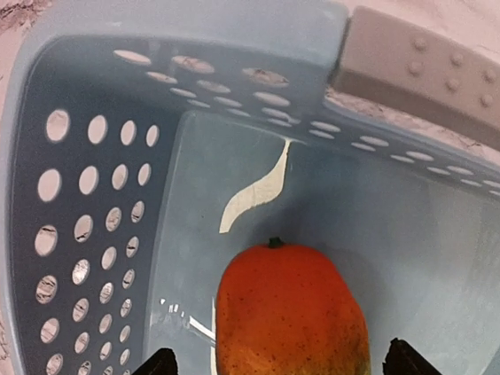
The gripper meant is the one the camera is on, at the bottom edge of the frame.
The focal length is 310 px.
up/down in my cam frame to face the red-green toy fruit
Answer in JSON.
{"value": "up"}
